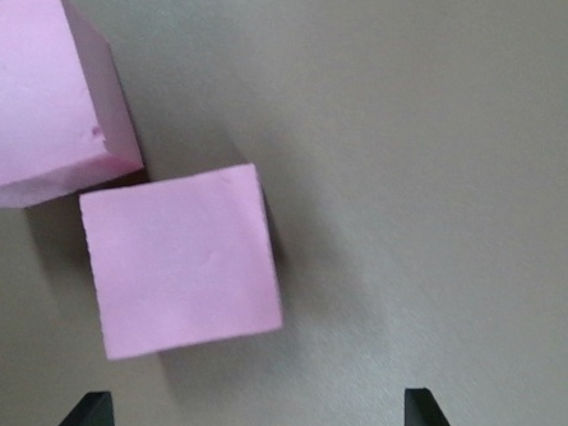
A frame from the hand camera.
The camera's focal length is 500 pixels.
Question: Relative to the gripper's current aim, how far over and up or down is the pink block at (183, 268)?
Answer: 28 millimeters to the left and 40 millimeters up

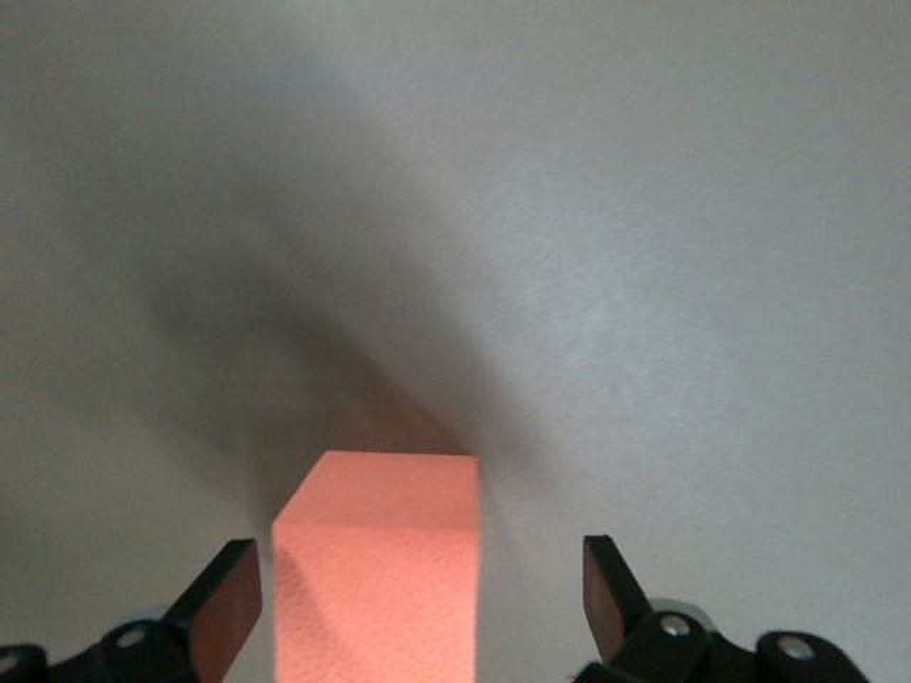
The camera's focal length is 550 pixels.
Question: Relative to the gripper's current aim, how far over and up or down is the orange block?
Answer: 12 millimeters to the left and 7 millimeters up

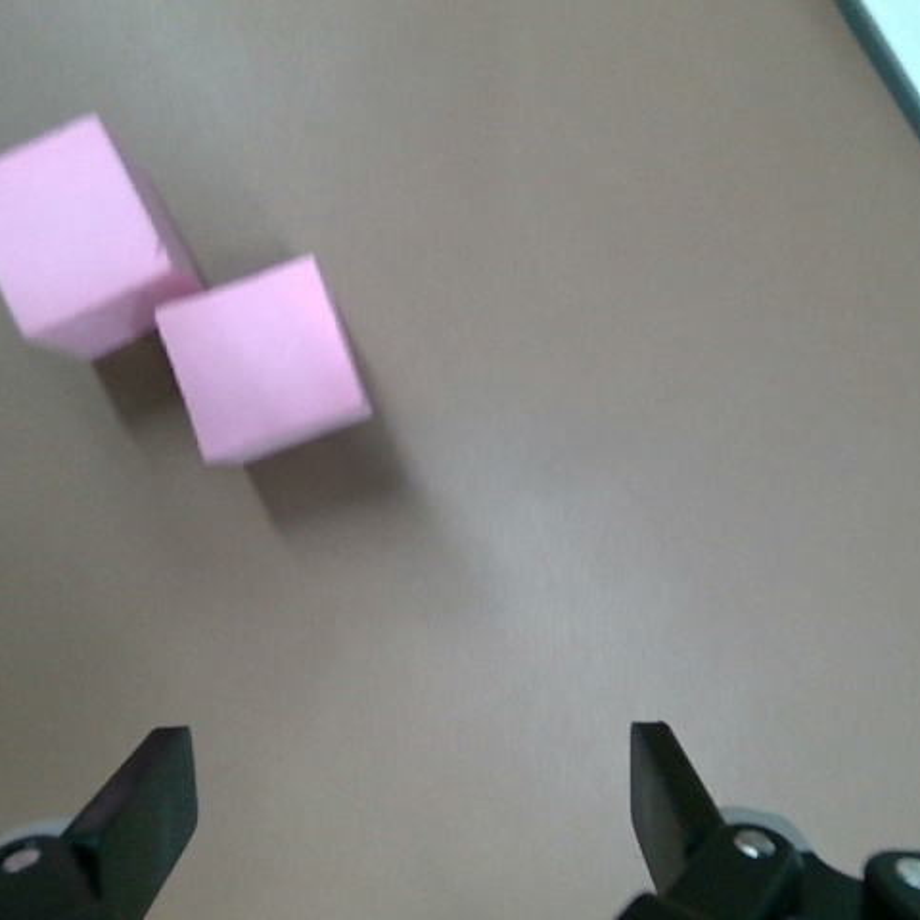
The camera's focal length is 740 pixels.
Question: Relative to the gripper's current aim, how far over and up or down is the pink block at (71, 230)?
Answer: 130 millimeters to the left and 131 millimeters up

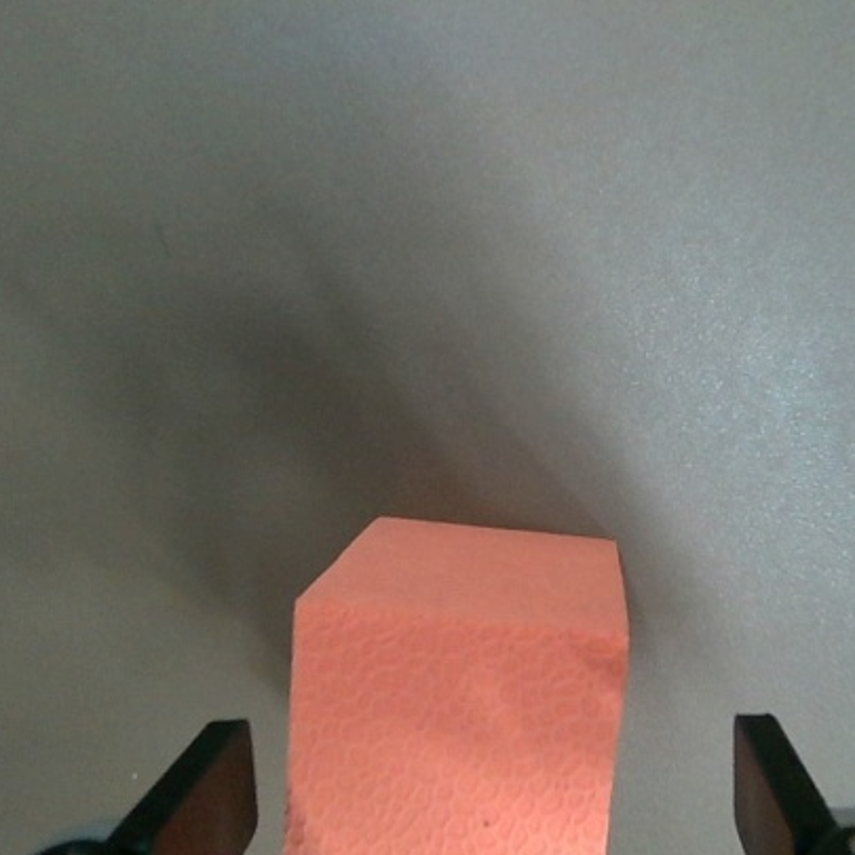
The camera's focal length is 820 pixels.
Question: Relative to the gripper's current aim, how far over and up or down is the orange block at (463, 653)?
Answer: 4 millimeters to the left and 25 millimeters up

